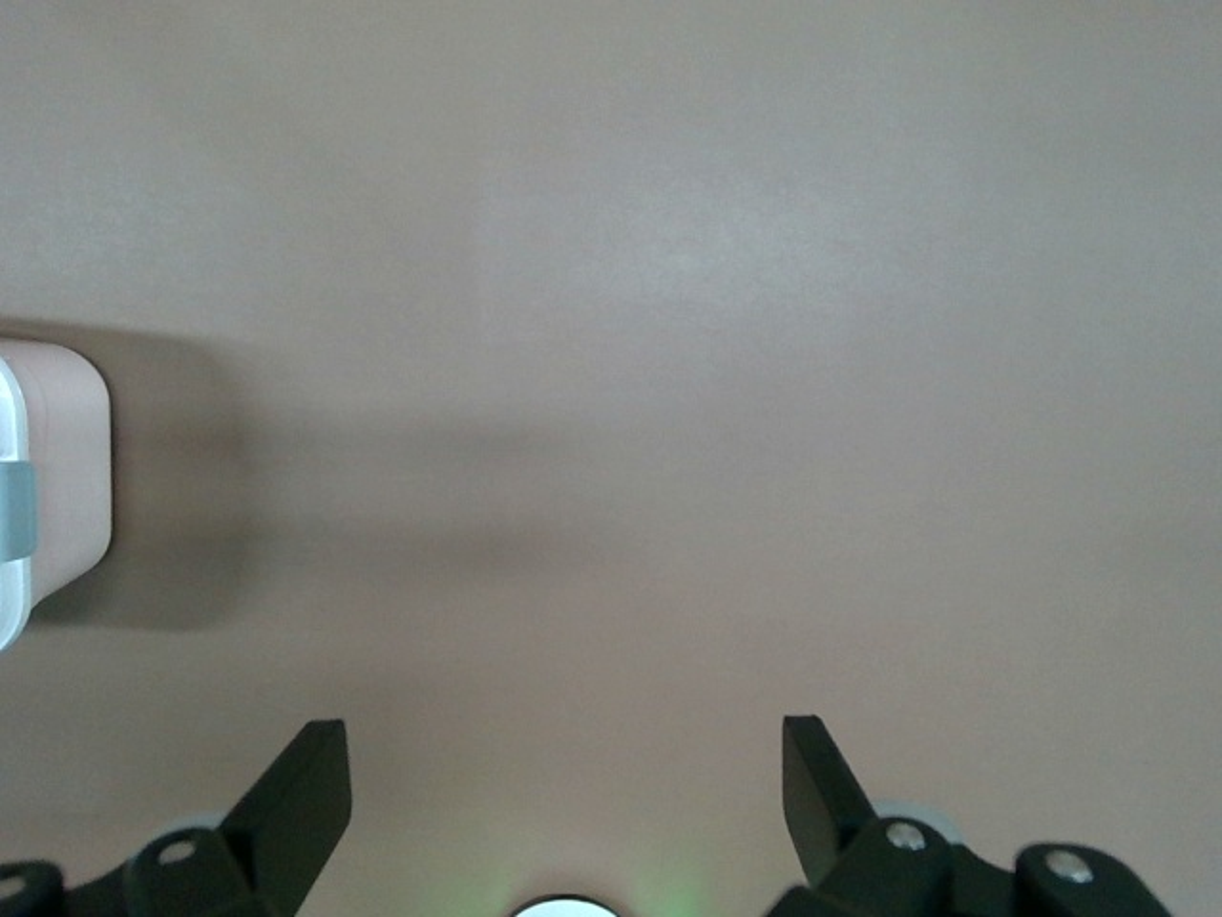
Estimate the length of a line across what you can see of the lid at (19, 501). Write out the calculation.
Actual span ≈ 16.8 cm
Edges: (19, 386), (19, 635)
Span in the image = 635 - 386 = 249 px
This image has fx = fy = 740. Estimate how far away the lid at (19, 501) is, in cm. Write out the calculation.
Distance = focal length × actual span / span in the image = 740 × 16.8 / 249 = 49.9 cm
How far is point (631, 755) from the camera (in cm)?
67.3
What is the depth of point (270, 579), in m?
0.638
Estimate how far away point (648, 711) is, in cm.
66.5
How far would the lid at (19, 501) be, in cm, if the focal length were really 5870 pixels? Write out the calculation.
Distance = focal length × actual span / span in the image = 5870 × 16.8 / 249 = 396.0 cm
